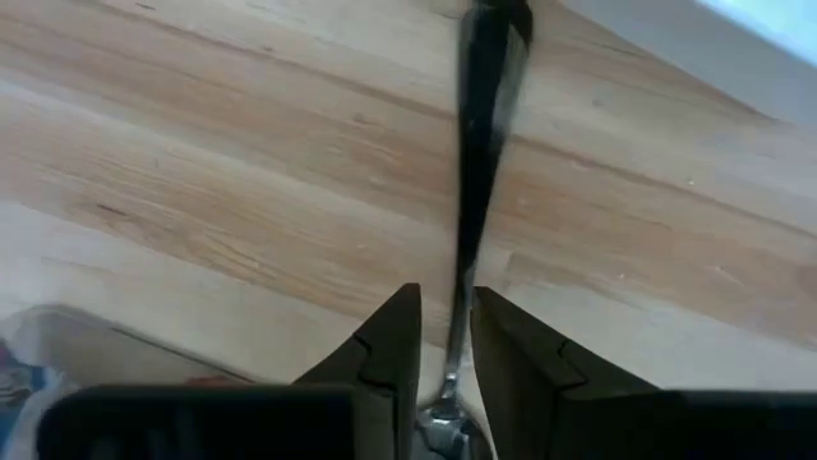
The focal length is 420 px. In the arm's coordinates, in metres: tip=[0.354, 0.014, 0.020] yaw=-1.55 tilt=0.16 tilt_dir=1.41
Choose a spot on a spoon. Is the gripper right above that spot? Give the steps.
Spoon: pixel (475, 192)
Going straight down, the gripper lands at: (455, 260)
Offset right in the image ≈ 0.005 m
Offset up in the image ≈ 0.024 m
Image right, in the arm's axes = (cos(yaw), sin(yaw)) = (cos(-1.55), sin(-1.55)) = (0.021, -1.000)
Image up, in the arm's axes = (-sin(yaw), cos(yaw)) = (1.000, 0.021)
Move = offset right * image right + offset up * image up = 0.005 * (0.021, -1.000) + 0.024 * (1.000, 0.021) = (0.024, -0.004) m
Target = tip + move = (0.354, 0.014) + (0.024, -0.004) = (0.378, 0.010) m
Length of the move = sqrt(0.024^2 + (-0.004)^2) = 0.024 m
Lined up (within 0.02 m)? 0.024 >= 0.02, so no
